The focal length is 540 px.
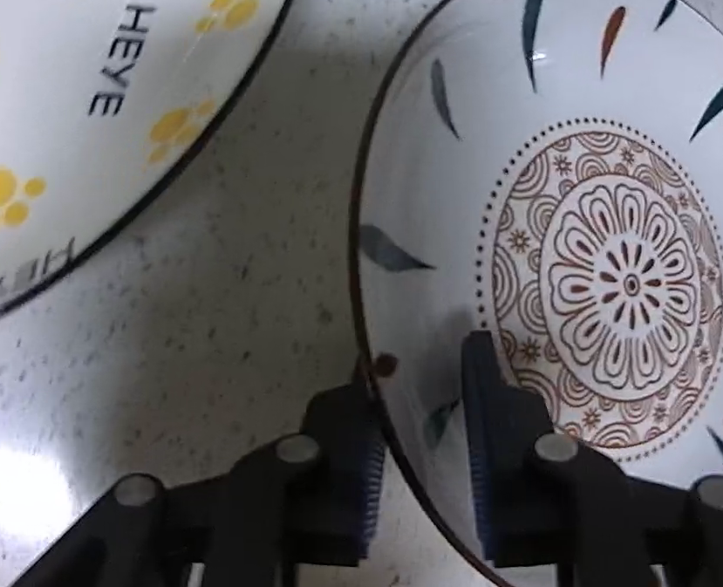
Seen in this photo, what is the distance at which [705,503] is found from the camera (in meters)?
0.063

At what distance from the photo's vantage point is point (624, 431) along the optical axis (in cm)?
15.3

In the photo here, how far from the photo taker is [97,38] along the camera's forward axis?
4.30 inches

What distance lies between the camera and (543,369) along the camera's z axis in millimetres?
143

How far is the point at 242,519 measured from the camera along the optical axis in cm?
7.1

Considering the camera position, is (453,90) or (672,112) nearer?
(453,90)

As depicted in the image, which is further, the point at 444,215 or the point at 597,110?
the point at 597,110

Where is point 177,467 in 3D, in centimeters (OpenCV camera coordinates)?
(-4.3, 4.1, 11.6)

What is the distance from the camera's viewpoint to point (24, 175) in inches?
3.95

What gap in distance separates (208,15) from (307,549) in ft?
0.359

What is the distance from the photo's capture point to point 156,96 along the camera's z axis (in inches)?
4.16

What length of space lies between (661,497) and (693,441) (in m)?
0.115

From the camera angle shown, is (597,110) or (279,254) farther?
(597,110)

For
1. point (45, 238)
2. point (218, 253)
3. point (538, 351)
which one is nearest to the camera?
point (45, 238)

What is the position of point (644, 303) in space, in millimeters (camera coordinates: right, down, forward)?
(92, 6, 159)

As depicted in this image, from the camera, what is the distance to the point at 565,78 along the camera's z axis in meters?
0.149

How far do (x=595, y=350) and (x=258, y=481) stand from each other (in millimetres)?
112

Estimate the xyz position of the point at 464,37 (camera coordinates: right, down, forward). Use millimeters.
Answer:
(26, -67, 128)

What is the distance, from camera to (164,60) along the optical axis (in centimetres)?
10.9

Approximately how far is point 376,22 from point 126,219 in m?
0.092

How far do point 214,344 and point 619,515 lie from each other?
0.297 ft

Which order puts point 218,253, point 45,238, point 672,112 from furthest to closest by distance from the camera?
1. point 672,112
2. point 218,253
3. point 45,238
